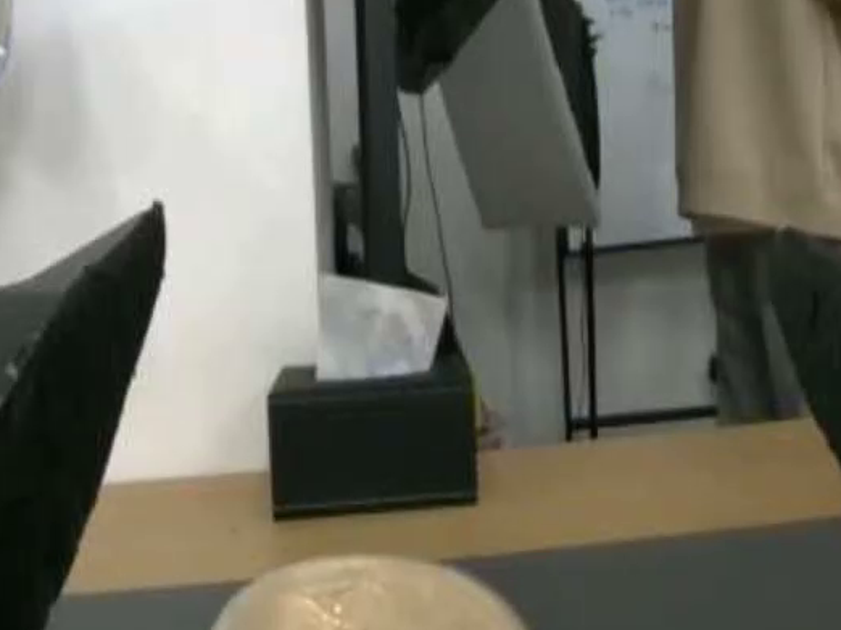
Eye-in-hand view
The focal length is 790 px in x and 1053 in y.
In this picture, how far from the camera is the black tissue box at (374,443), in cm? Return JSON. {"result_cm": 74.5}
